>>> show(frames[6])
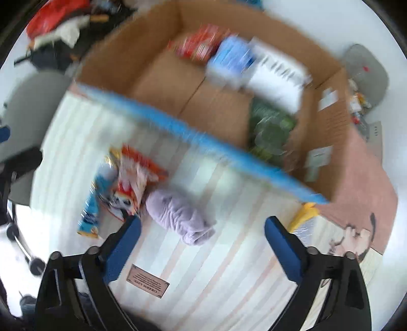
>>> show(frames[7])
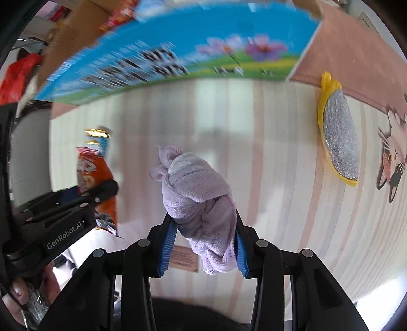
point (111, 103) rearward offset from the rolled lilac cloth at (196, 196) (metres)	0.091
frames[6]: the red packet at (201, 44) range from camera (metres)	0.193
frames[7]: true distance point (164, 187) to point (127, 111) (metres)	0.142
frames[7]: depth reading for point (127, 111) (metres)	0.178
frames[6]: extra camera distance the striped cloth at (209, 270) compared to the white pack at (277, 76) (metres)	0.047
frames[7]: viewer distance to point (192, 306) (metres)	0.208
